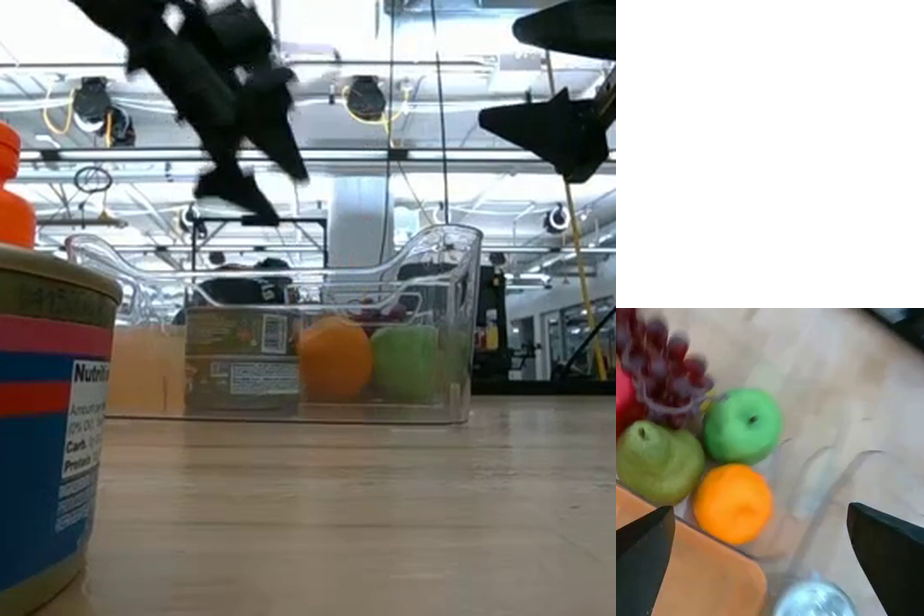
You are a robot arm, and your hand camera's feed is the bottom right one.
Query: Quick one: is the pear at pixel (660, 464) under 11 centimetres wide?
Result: Yes
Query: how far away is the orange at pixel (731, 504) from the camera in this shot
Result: I'd say 22.1 centimetres.
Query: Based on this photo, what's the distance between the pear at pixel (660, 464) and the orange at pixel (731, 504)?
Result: It's about 6.4 centimetres.
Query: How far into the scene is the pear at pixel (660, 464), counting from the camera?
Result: About 21.0 centimetres.
